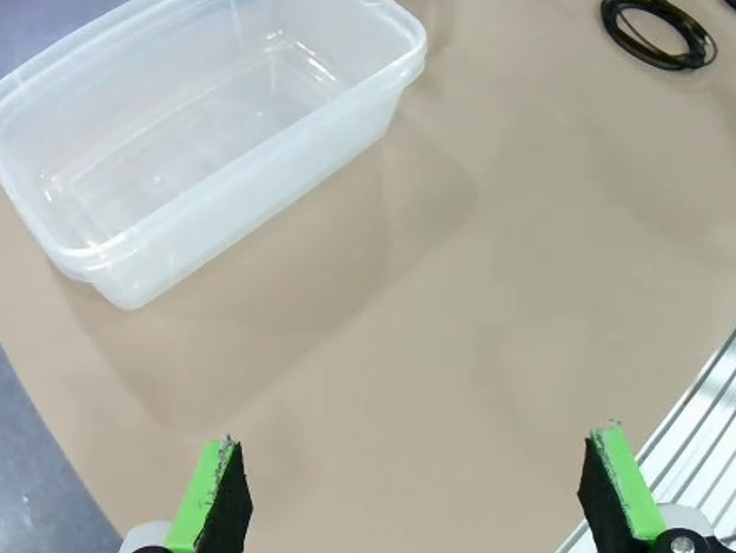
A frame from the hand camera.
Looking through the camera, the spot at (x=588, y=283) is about 501mm away.
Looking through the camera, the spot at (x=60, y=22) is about 1857mm away.
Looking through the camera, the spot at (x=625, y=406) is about 452mm away.
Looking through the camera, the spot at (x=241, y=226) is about 466mm away.
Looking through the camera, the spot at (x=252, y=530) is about 387mm away.
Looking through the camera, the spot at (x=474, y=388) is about 449mm away.
